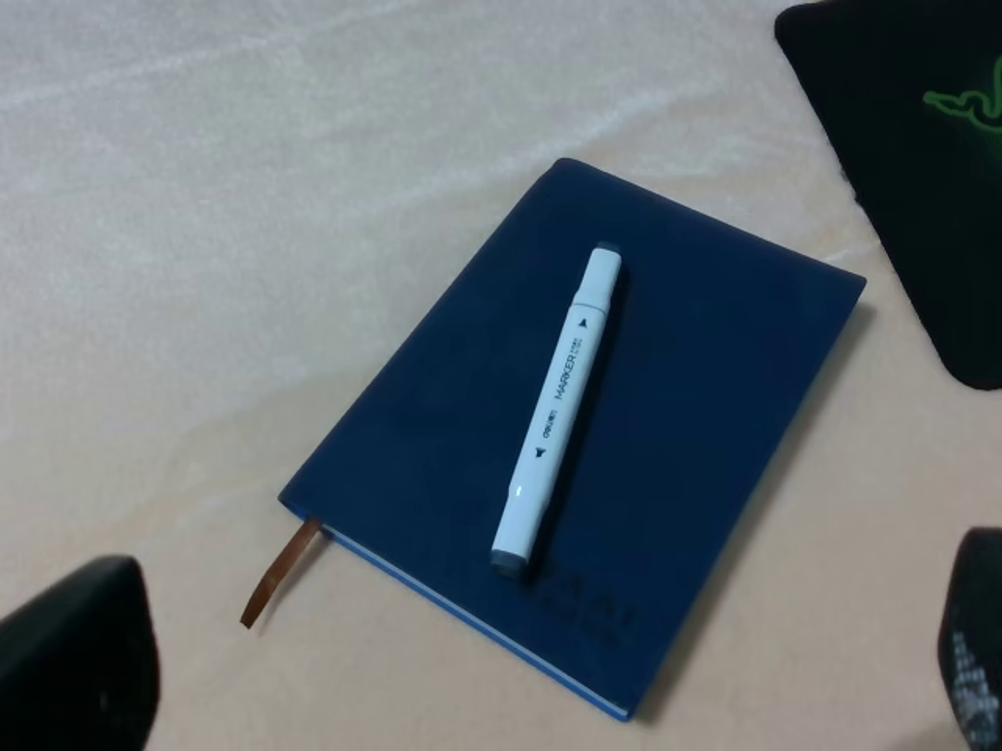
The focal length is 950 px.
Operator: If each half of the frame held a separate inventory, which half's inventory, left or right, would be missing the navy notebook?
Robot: left
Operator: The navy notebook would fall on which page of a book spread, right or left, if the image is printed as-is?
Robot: right
